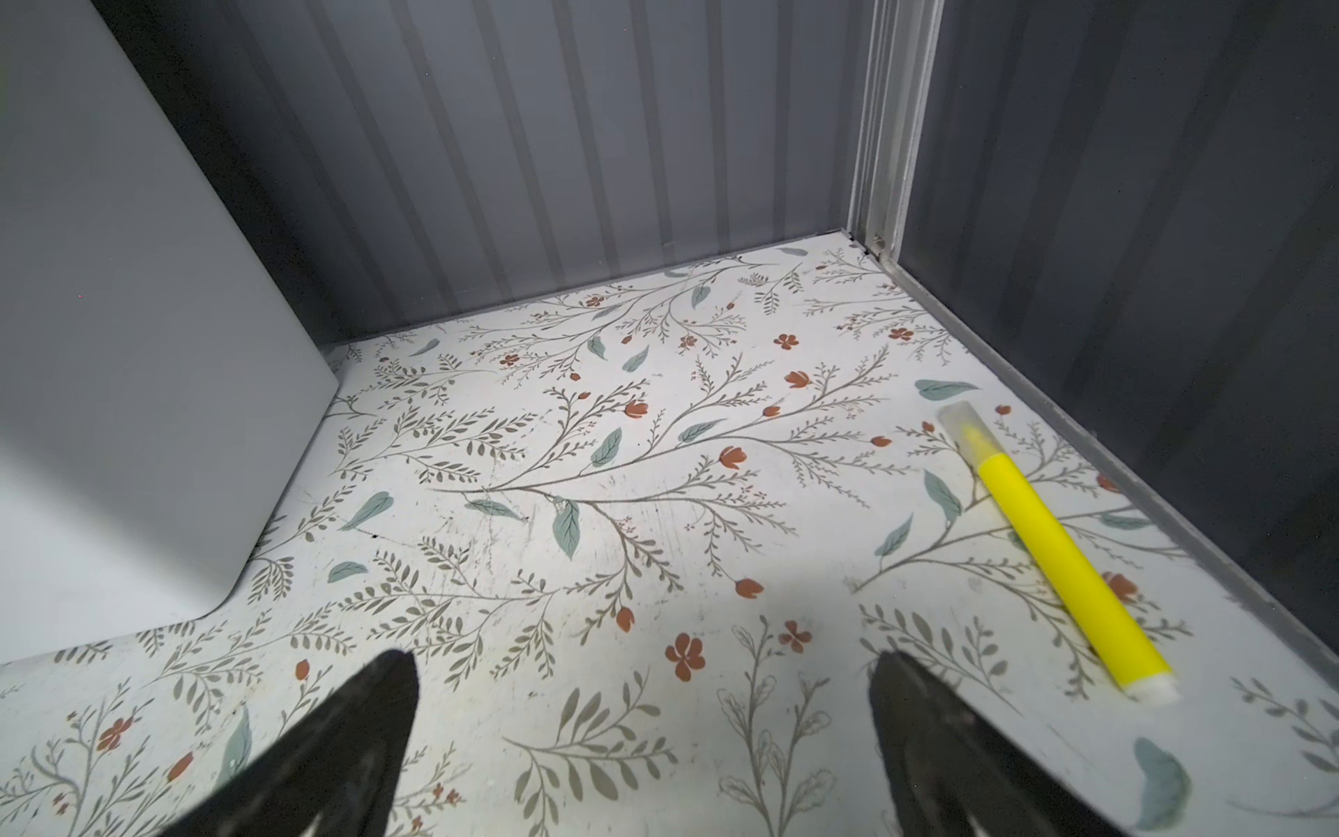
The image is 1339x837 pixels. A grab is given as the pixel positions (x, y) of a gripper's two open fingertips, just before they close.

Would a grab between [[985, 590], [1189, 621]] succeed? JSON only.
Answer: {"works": true}

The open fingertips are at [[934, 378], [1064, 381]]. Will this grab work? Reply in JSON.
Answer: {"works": false, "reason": "misses"}

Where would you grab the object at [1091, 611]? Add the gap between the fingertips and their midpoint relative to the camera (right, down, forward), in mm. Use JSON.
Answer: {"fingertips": [[981, 523], [1059, 515]], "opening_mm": 33, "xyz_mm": [166, 46, 209]}

